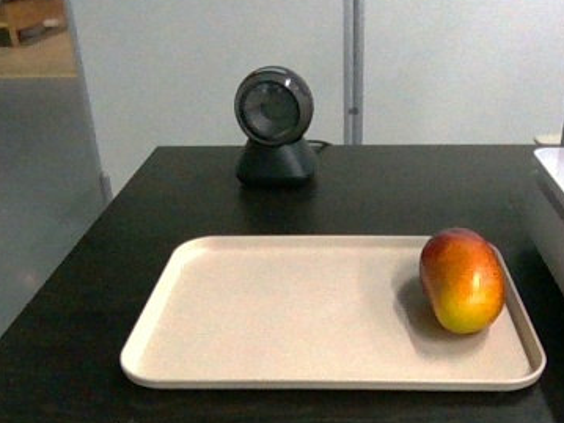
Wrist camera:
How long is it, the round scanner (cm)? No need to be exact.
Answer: Roughly 13 cm.
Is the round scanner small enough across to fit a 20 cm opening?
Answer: Yes.
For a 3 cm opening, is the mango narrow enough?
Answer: No.
